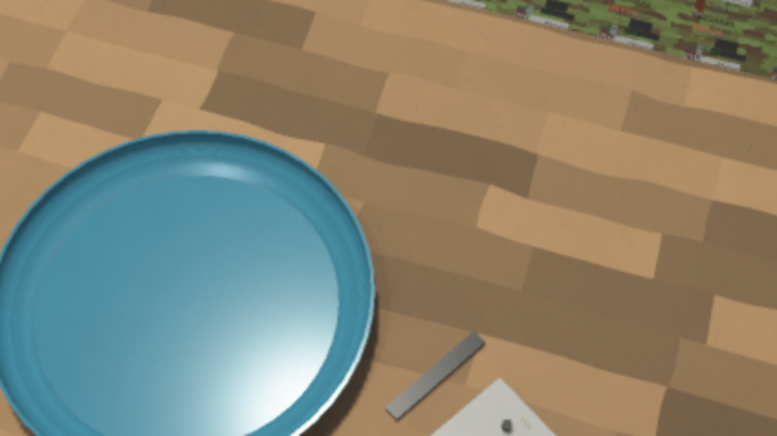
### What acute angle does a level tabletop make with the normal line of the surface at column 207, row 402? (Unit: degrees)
90

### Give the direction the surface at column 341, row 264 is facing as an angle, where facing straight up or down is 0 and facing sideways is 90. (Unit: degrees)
21

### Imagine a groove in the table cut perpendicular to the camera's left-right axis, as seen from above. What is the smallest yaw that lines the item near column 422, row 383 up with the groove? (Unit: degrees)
48

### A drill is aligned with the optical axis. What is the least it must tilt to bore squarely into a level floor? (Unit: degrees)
30

